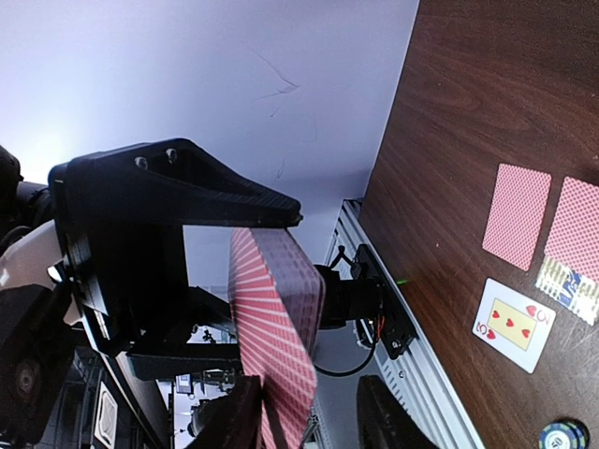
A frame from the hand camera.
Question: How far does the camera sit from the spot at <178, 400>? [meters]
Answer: Looks like 2.913 m.

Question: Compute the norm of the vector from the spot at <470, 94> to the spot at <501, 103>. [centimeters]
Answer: roughly 4.8 cm

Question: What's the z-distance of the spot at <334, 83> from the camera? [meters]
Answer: Looks like 0.485 m.

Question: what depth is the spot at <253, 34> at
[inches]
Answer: The depth is 16.3 in.

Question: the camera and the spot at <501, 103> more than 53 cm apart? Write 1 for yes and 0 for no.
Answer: 0

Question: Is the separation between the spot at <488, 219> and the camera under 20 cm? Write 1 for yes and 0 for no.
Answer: 0

